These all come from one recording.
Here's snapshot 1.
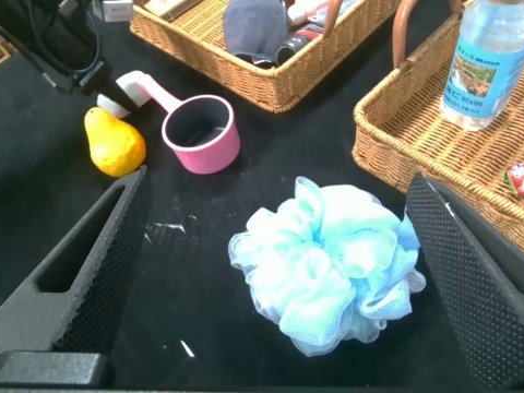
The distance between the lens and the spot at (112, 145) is 43 cm.
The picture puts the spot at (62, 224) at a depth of 44 cm.
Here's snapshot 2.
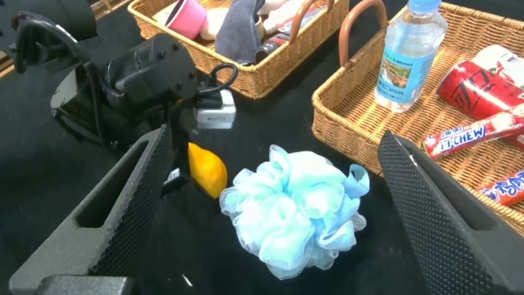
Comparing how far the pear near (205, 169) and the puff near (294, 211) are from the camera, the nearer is the puff.
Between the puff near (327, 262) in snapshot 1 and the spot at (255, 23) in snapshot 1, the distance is 37 cm.
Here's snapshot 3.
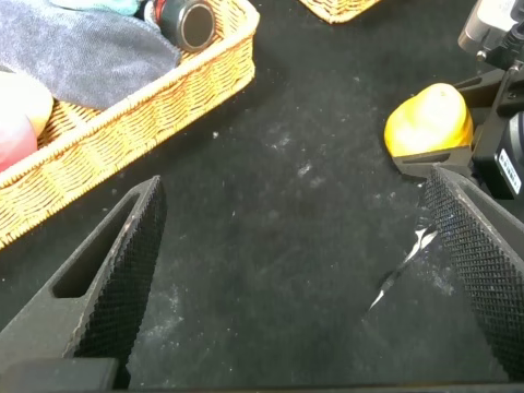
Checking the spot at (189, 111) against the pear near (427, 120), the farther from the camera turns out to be the spot at (189, 111).
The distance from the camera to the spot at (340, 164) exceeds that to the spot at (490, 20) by 11 cm.
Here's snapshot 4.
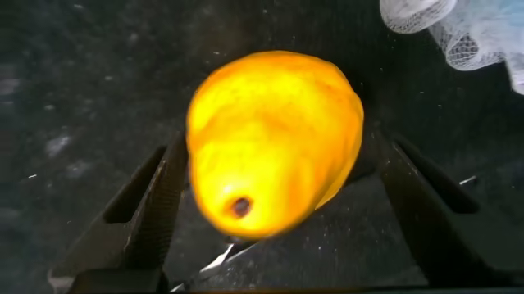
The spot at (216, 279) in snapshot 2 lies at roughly 34 cm from the camera.
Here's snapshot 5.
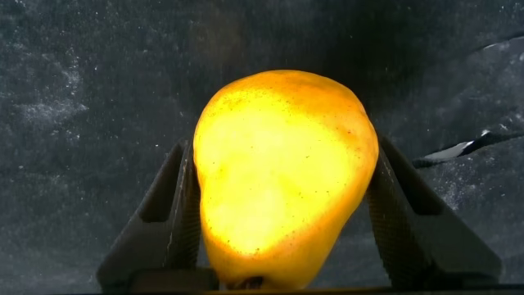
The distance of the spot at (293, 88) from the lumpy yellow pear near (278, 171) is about 3 cm.
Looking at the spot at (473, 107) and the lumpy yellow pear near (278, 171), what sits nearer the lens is the lumpy yellow pear near (278, 171).
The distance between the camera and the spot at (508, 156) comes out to 15 cm.
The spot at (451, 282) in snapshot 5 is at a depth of 6 cm.
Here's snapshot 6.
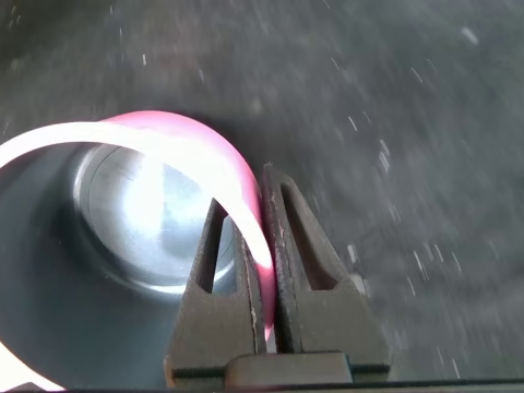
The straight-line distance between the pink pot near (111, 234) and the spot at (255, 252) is 7 cm.
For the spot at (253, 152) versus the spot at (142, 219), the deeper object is the spot at (253, 152).
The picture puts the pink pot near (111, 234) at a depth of 11 cm.
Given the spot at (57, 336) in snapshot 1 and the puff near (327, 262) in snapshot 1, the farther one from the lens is the puff near (327, 262) in snapshot 1.
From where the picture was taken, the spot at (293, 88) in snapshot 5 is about 9 cm away.
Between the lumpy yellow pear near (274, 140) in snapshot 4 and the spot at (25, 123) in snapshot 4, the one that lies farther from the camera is the spot at (25, 123) in snapshot 4.
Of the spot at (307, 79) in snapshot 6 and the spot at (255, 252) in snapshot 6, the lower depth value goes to the spot at (255, 252) in snapshot 6.
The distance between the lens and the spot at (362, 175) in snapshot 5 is 8 cm.
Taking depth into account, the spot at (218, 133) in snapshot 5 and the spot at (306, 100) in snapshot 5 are 3 cm apart.
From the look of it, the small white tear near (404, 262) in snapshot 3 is 29 cm from the camera.
